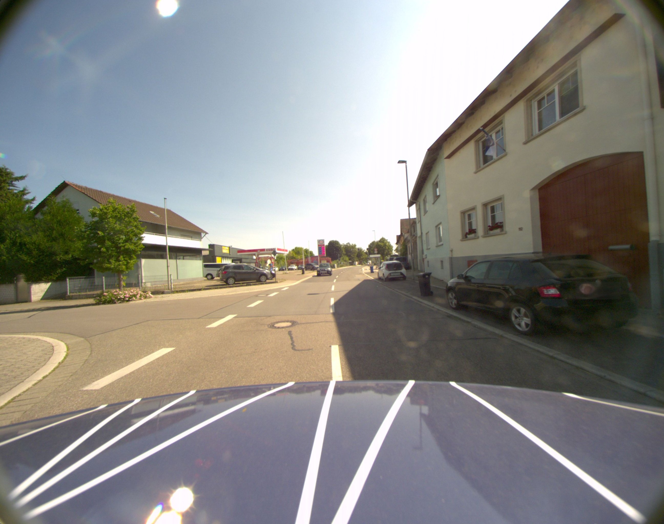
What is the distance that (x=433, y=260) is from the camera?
54.4 ft

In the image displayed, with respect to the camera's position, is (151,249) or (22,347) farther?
(151,249)

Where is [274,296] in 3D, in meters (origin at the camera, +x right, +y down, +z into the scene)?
(-3.20, 1.72, 12.68)

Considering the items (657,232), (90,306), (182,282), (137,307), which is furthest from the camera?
(182,282)

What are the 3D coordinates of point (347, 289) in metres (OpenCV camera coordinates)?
(0.89, 1.57, 14.79)

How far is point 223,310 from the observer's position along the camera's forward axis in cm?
915

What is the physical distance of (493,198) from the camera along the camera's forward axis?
9011mm

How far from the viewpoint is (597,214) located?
19.4 ft

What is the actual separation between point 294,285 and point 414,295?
34.6ft

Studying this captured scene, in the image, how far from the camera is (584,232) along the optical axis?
6.25 m

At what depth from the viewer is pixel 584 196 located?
20.3 ft

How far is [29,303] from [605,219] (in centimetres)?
2983

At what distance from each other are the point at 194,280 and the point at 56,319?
55.2ft

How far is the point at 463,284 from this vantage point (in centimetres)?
611

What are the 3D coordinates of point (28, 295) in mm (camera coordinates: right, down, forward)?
(-21385, 2175, 16369)

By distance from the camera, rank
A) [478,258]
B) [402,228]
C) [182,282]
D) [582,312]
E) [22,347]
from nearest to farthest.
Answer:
[582,312]
[22,347]
[478,258]
[182,282]
[402,228]

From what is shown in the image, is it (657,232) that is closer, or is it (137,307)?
(657,232)

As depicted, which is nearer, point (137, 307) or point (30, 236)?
point (137, 307)

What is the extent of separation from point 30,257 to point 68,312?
997 cm

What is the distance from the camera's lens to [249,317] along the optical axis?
7.80m

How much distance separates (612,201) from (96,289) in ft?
94.4

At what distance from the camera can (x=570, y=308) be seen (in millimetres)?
3776

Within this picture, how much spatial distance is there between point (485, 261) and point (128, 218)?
18935 millimetres
